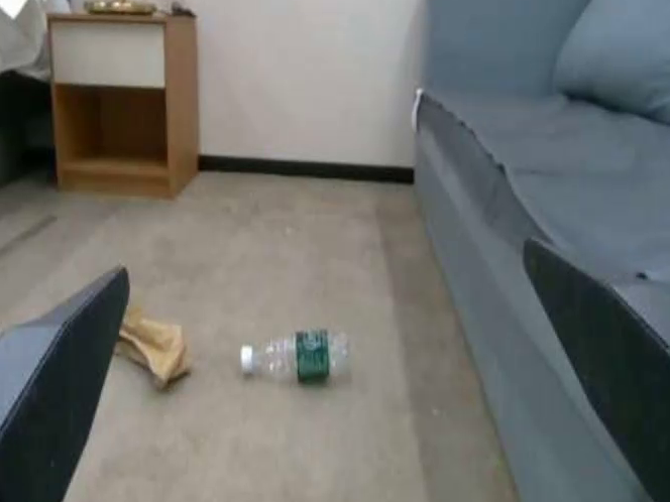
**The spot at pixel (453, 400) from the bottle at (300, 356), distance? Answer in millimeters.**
254mm

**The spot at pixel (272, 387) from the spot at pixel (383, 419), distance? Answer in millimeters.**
183mm

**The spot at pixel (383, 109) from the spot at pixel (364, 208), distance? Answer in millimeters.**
360mm

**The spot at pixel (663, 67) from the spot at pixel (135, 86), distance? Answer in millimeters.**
1369mm

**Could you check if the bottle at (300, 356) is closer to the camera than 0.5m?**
no

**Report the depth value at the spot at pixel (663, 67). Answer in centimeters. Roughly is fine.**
Maybe 107cm.

